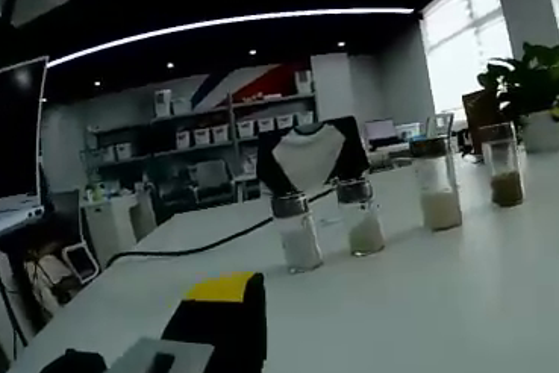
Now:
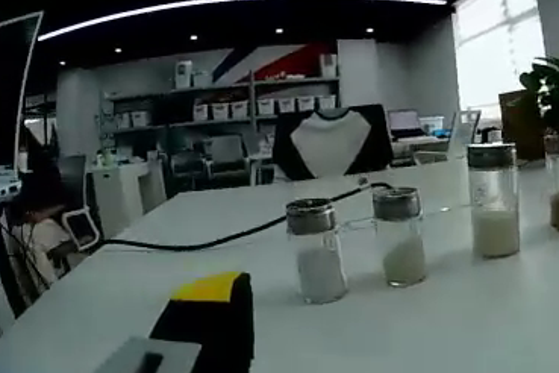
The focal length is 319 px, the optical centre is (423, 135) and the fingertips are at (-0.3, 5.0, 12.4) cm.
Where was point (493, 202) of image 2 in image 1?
[437, 185]
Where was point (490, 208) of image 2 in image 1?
[434, 190]
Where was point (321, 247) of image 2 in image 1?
[300, 229]
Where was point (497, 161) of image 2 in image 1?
[438, 150]
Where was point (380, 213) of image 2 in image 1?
[342, 197]
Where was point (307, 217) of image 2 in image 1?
[287, 203]
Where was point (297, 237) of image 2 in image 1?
[280, 220]
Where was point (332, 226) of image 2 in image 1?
[306, 210]
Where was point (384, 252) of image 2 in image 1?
[348, 229]
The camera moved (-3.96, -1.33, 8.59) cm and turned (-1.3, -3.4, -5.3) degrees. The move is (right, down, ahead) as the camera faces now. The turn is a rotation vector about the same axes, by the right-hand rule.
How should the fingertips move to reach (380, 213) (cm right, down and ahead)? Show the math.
Same point in image 1: (342, 197)
Lens distortion: small
With the camera's turn undone = (342, 197) rotated by (1.3, 3.4, 5.3) degrees = (357, 182)
Shift in y = 182 - 213 = -31 px
Pixels from centre = 182 - 135 = 47 px
Depth = (focal length * move down - pixels from centre * move ahead) / shift = (319 * (-1.33) - 47 * 8.59) / (-31) = (-424.27 - 403.73) / (-31) = -828 / (-31) = 26.7 cm
Right of the camera = (x - centre x) * depth / focal length = (380 - 423) * 26.7 / 319 = -3.6 cm
Down from the camera = (y - centre y) * depth / focal length = (213 - 135) * 26.7 / 319 = 6.5 cm
From the fingertips = (right, down, depth) - fingertips = (-3.6, 6.5, 26.7) - (-0.3, 5.0, 12.4) = (-3.3, 1.5, 14.3) cm
Between the fingers? no
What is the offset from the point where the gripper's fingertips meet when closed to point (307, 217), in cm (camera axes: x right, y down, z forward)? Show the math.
Same point in image 1: (287, 203)
Lens distortion: large, but it has little effect on this depth
With the camera's turn undone = (287, 203) rotated by (1.3, 3.4, 5.3) degrees = (304, 182)
Shift in y = 182 - 217 = -35 px
Pixels from centre = 182 - 135 = 47 px
Depth = (focal length * move down - pixels from centre * move ahead) / shift = (319 * (-1.33) - 47 * 8.59) / (-35) = (-424.27 - 403.73) / (-35) = -828 / (-35) = 23.7 cm
Right of the camera ≈ -9.3 cm
Down from the camera ≈ 6.5 cm
From the fingertips = (right, down, depth) - fingertips = (-9.3, 6.5, 23.7) - (-0.3, 5.0, 12.4) = (-9.0, 1.5, 11.3) cm
Between the fingers? no
